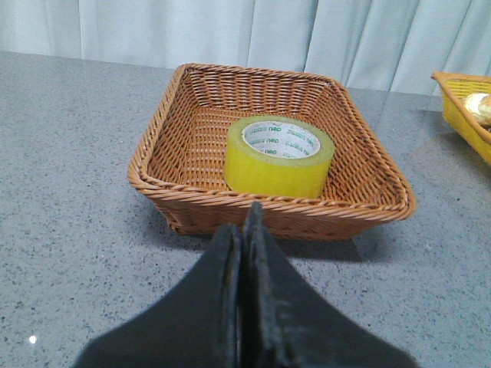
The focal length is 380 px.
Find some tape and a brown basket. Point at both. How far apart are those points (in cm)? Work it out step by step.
Tape: pixel (266, 166), depth ≈ 34.2 cm
Brown basket: pixel (176, 165), depth ≈ 40.5 cm
Offset in the image plane ≈ 9.3 cm
Depth offset = 40.5 - 34.2 = 6.3 cm
Total distance = sqrt(offset in the image plane^2 + depth offset^2) = sqrt(9.3^2 + 6.3^2) = 11.2 cm
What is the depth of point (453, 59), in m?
0.760
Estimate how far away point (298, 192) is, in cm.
35.2
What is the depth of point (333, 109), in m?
0.518
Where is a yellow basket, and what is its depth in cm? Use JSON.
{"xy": [457, 86], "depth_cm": 63.4}
